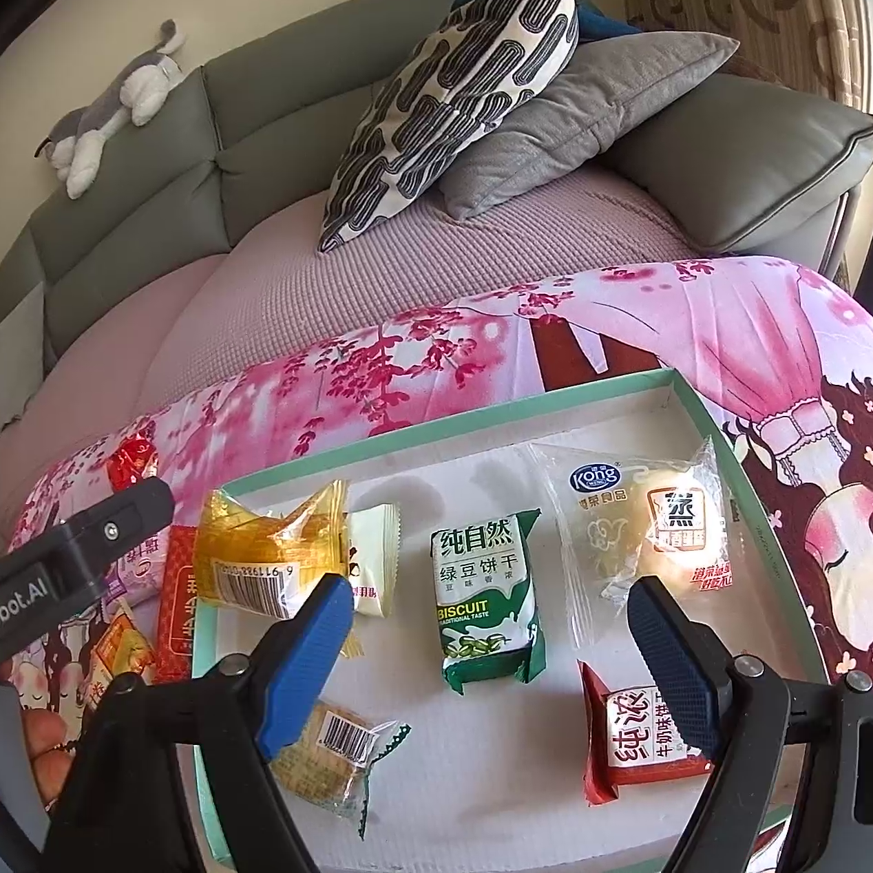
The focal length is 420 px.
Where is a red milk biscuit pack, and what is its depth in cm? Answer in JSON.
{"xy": [637, 743], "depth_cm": 12.6}
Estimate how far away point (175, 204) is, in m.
0.64
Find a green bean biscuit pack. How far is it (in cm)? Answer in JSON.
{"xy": [488, 619], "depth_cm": 16.3}
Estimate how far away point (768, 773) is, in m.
0.04
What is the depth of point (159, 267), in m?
0.70
